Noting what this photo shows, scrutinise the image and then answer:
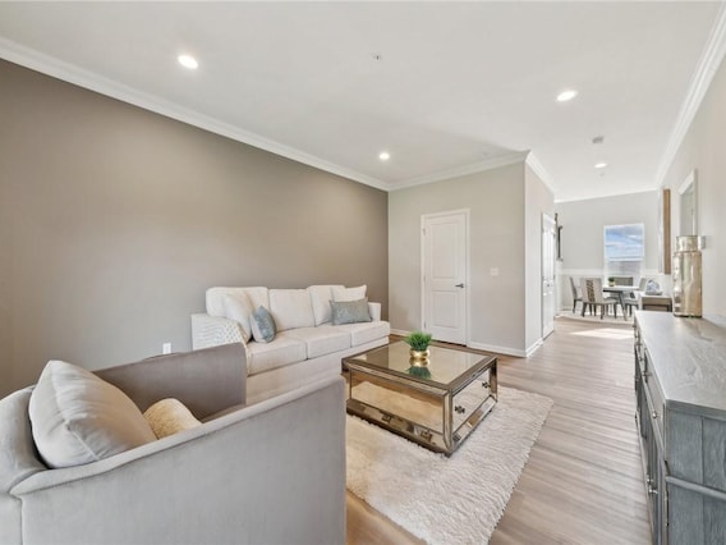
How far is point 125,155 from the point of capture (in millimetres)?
2480

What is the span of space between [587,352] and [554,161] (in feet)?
8.76

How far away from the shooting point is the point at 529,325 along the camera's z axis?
13.5ft

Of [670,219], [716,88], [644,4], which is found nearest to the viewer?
[644,4]

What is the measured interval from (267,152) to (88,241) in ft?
6.66

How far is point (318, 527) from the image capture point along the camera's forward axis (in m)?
1.02

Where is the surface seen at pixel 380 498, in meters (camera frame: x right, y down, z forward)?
(0.08, 1.13, 1.50)

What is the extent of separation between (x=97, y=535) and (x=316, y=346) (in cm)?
229

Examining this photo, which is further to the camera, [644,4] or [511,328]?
[511,328]

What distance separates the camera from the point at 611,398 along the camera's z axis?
2717 mm

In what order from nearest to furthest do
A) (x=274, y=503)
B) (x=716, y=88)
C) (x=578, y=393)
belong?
(x=274, y=503)
(x=716, y=88)
(x=578, y=393)

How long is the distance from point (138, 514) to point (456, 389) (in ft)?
5.54

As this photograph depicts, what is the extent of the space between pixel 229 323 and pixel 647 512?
2.82m

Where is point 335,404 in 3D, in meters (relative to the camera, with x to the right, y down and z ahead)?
(-0.10, 0.48, 1.08)

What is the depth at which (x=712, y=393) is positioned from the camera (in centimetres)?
83

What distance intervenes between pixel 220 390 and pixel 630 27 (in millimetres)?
3303

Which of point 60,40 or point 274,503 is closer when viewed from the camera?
point 274,503

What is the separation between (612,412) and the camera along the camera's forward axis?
2.46m

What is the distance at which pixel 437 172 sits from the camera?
4.69 meters

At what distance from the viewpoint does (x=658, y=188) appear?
17.8ft

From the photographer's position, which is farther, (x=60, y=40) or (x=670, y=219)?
(x=670, y=219)

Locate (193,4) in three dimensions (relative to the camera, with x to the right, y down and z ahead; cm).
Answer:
(-100, -157, 170)

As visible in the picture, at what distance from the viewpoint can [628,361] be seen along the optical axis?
3.76 metres
